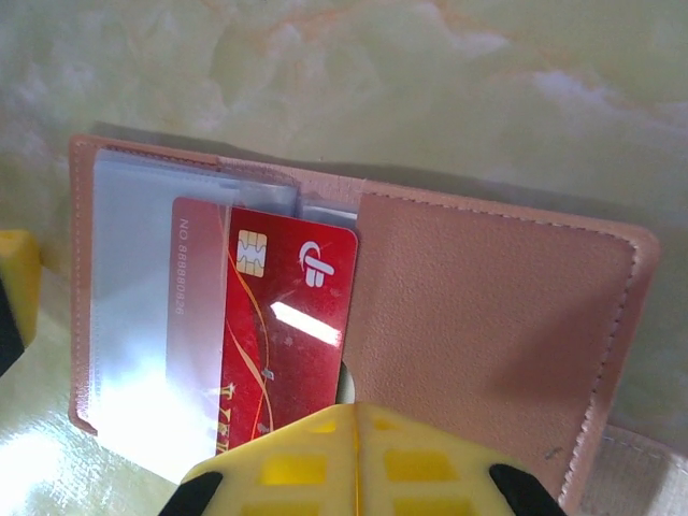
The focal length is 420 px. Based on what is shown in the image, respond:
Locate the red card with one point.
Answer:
[290, 323]

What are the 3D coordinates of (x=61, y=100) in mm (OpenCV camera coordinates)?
(-98, -54, 142)

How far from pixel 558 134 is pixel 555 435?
0.063 m

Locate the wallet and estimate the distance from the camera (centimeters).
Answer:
[484, 312], 9.1 centimeters

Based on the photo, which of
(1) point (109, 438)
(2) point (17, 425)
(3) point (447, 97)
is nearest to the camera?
(3) point (447, 97)

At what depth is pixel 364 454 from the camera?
68 mm

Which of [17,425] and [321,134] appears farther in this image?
[17,425]

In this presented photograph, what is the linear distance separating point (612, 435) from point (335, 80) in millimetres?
101

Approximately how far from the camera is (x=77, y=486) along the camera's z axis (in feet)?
0.555

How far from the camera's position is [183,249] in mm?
118

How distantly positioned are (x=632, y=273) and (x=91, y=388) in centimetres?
16.5

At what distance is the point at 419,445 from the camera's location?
71 millimetres

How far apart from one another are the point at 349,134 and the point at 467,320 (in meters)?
0.052

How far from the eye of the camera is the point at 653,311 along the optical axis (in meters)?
0.082

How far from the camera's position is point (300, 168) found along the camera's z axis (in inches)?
4.28

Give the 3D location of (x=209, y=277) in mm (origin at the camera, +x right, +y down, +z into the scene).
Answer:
(-38, 5, 115)

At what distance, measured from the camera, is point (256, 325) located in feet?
0.364

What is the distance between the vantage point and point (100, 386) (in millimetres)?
144

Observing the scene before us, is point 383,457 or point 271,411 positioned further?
point 271,411
